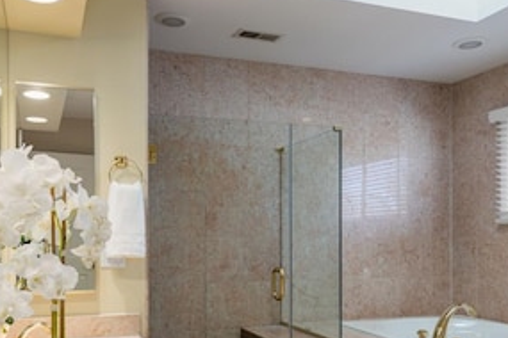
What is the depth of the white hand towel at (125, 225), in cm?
226.0
